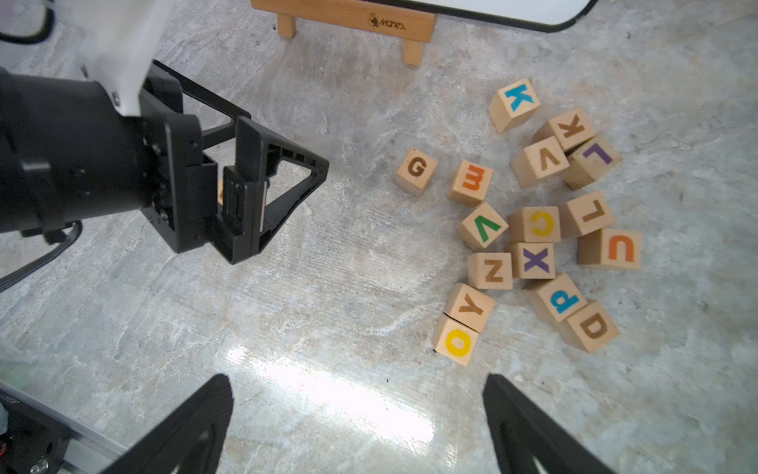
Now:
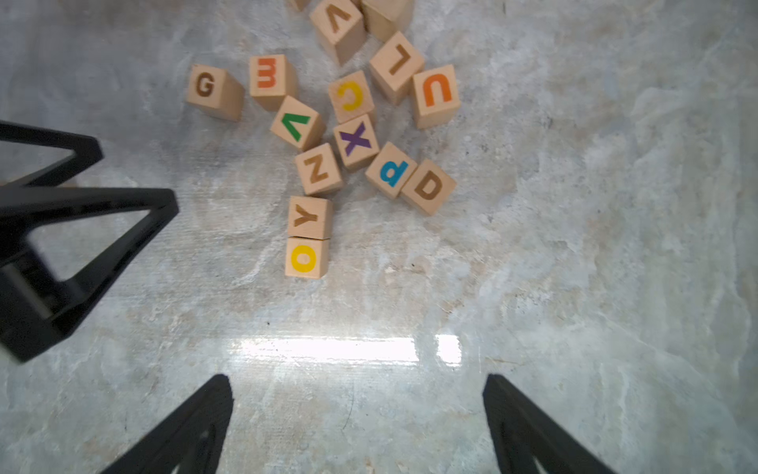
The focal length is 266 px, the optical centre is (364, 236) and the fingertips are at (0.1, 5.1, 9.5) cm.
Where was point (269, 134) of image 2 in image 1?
[443, 218]
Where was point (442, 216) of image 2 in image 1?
[582, 349]
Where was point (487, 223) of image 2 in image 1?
[624, 372]
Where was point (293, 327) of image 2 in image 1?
[410, 393]
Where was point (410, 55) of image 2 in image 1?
[604, 212]
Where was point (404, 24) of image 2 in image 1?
[595, 180]
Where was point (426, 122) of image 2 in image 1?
[594, 266]
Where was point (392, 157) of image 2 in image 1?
[565, 288]
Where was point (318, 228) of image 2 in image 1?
[480, 322]
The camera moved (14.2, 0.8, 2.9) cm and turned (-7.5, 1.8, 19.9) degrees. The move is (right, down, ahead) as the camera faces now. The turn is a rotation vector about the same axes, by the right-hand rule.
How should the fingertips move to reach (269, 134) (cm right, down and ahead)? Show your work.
Same point in image 1: (443, 218)
Lens distortion: small
Corrected for the turn = (443, 218) rotated by (7.5, -1.8, -19.9) degrees = (419, 158)
Shift in x = 419 - 269 = 150 px
Pixels from centre = 419 - 364 = 55 px
Depth = (focal length · move right - pixels from centre · move ahead) / shift = (266 · 14.2 - 55 · 2.9) / 150 = (3777.2 - 159.5) / 150 = 3617.7 / 150 = 24.1 cm
Right of the camera ≈ -8.5 cm
Down from the camera ≈ -8.6 cm
From the fingertips = (right, down, depth) - fingertips = (-8.5, -8.6, 24.1) - (0.1, 5.1, 9.5) = (-8.6, -13.7, 14.6) cm
Between the fingers? no
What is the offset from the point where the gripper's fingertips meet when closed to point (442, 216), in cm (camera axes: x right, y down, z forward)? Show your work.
Same point in image 1: (582, 349)
Lens distortion: small
Corrected for the turn = (582, 349) rotated by (7.5, -1.8, -19.9) degrees = (581, 234)
Shift in x = 581 - 442 = 139 px
Pixels from centre = 581 - 364 = 217 px
Depth = (focal length · move right - pixels from centre · move ahead) / shift = (266 · 14.2 - 217 · 2.9) / 139 = (3777.2 - 629.3) / 139 = 3147.9 / 139 = 22.6 cm
Right of the camera = (x - centre x) · depth / focal length = (442 - 364) · 22.6 / 266 = 6.6 cm
Down from the camera = (y - centre y) · depth / focal length = (216 - 236) · 22.6 / 266 = -1.7 cm
From the fingertips = (right, down, depth) - fingertips = (6.6, -1.7, 22.6) - (0.1, 5.1, 9.5) = (6.5, -6.8, 13.1) cm
Between the fingers? no
